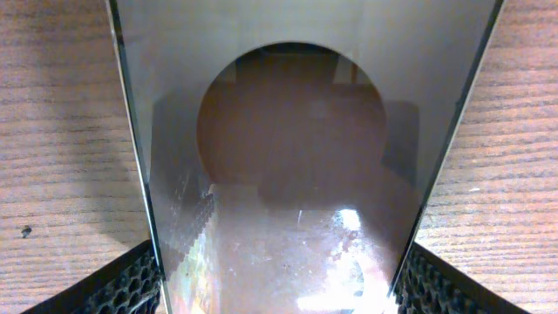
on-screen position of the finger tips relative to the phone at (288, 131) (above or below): Below.
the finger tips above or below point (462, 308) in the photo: Above.
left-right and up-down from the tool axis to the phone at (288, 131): Right 0 cm, then up 4 cm.
